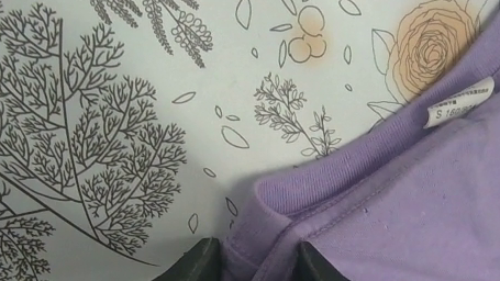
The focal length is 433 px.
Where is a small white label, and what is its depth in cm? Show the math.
Pixel: (462, 101)
Edges: (427, 120), (494, 86)
Size in pixels = √((494 - 427)² + (120 - 86)²) = 75 px
Actual size ≈ 2.7 cm
Distance from the camera = focal length · actual size / size in pixels = 433 · 2.7 / 75 = 15.6 cm
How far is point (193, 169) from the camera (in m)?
0.141
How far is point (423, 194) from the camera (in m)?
0.159
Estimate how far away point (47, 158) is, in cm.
12.6
